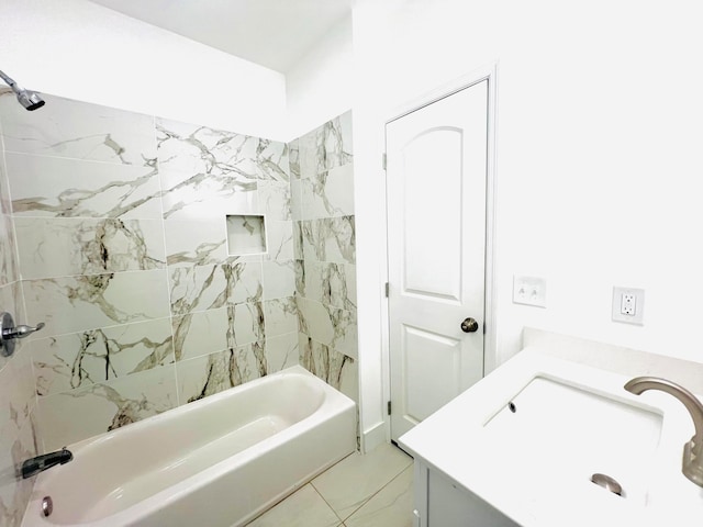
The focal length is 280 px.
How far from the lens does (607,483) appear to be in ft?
2.08

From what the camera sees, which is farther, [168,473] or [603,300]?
[168,473]

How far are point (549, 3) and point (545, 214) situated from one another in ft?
2.37

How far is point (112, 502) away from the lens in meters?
1.36

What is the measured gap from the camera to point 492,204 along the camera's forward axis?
1167 mm

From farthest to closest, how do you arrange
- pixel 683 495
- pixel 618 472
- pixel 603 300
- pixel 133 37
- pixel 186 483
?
1. pixel 133 37
2. pixel 186 483
3. pixel 603 300
4. pixel 618 472
5. pixel 683 495

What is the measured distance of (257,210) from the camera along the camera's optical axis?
1920 mm

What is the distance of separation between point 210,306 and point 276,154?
114 centimetres

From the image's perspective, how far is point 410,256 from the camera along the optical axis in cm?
152

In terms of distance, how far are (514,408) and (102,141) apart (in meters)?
2.12

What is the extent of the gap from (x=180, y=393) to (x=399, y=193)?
1.78 m

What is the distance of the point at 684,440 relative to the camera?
1.98ft

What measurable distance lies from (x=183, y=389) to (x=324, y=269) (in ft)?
3.73

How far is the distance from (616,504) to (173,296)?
1.92 meters

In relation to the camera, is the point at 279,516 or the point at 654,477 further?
the point at 279,516

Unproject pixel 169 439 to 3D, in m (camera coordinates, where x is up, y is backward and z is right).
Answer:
(-1.02, -1.60, -1.05)

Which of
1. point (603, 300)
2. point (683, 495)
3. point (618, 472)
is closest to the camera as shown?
point (683, 495)

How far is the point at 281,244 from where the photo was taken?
204cm

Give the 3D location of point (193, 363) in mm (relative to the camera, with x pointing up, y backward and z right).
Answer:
(-629, -1725, -986)

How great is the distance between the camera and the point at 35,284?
4.20ft

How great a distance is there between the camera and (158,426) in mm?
1566

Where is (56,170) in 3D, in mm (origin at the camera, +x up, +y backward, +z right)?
(438, -1301, -1392)
